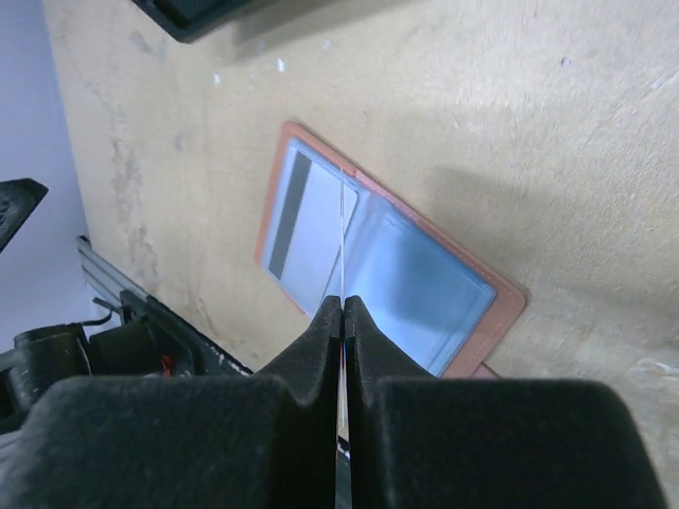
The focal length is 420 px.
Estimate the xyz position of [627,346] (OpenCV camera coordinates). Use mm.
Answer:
(97, 30, 143)

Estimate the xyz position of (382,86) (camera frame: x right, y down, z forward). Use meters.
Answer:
(0.016, -0.079, 0.189)

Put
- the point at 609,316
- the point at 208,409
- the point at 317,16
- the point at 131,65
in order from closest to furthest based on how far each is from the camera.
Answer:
the point at 208,409, the point at 609,316, the point at 317,16, the point at 131,65

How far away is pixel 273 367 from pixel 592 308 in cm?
12.1

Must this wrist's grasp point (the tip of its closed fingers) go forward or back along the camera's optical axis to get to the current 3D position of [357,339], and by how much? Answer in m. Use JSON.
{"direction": "back", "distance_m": 0.049}

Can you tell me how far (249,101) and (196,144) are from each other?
0.084 m

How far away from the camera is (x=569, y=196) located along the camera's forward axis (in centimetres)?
14.5

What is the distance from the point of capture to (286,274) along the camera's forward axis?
26.5 centimetres

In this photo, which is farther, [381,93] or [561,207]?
[381,93]

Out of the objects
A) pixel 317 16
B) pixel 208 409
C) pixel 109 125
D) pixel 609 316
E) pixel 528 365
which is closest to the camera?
pixel 208 409

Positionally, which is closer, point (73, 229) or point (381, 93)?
point (381, 93)

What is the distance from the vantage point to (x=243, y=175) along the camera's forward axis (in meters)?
0.287

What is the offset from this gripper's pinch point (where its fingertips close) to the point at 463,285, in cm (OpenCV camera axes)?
(5.1, -0.5, 2.8)

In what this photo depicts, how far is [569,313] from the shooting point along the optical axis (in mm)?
154

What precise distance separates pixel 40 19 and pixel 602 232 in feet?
2.292

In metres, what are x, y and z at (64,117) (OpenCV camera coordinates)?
(-0.400, -0.203, 0.583)

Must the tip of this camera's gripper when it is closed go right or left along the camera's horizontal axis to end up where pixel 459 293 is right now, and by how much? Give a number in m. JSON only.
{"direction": "right", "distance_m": 0.050}

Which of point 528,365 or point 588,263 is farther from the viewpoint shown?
point 528,365

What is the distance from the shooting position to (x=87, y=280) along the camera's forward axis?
670mm

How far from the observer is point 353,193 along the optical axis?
0.211m

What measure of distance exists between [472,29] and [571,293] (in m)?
0.105

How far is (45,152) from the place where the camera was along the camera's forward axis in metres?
0.581

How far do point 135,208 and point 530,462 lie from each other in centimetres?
49.2

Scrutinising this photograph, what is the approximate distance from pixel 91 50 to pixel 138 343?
312mm

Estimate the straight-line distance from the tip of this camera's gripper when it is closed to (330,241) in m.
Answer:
0.086

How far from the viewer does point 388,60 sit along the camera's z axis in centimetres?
18.3

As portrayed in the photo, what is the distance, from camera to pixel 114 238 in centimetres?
53.6
